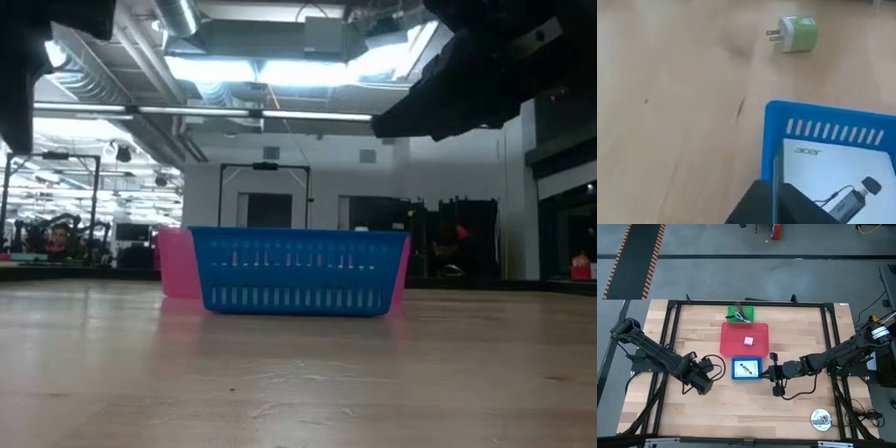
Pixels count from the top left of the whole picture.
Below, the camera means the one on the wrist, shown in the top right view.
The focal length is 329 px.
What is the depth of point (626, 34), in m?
0.375
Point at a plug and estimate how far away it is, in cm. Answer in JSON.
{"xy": [793, 34], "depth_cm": 36.4}
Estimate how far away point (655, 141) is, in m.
0.277
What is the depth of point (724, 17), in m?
0.419
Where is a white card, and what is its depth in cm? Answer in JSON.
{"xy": [839, 201], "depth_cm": 21.8}
